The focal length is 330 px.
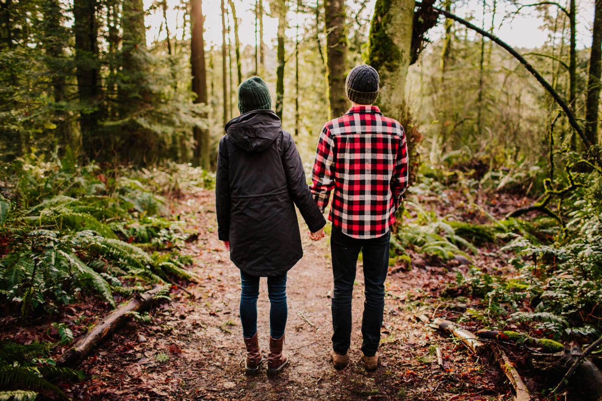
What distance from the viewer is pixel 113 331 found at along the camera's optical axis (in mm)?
3246

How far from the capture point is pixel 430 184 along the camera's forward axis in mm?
10664

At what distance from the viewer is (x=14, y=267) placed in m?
3.15

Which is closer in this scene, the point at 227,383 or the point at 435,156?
the point at 227,383

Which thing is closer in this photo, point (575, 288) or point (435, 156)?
point (575, 288)

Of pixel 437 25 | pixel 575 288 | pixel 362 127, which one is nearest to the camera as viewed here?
pixel 362 127

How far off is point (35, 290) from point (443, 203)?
9031 millimetres

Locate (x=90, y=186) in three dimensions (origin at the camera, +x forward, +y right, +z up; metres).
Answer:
(5.86, -3.70, 0.25)

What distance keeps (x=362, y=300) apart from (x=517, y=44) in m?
10.7

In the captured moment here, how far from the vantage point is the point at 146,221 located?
18.4 ft

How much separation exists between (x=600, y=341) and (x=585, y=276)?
1598 mm

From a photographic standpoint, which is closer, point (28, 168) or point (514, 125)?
point (28, 168)

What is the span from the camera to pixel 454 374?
2779 millimetres

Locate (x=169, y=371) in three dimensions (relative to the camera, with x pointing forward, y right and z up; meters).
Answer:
(3.02, -1.19, -1.55)

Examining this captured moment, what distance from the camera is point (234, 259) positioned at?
278cm

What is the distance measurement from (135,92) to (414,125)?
273 inches

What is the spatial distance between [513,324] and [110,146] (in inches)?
366

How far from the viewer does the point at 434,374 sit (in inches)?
112

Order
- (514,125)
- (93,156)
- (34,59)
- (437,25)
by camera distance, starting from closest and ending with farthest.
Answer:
(437,25) < (34,59) < (93,156) < (514,125)

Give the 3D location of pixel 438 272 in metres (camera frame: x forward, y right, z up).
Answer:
(5.28, 2.18, -1.15)

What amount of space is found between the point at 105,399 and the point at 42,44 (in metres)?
8.59

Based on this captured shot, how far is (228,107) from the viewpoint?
22953 mm

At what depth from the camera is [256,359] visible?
3.03 m
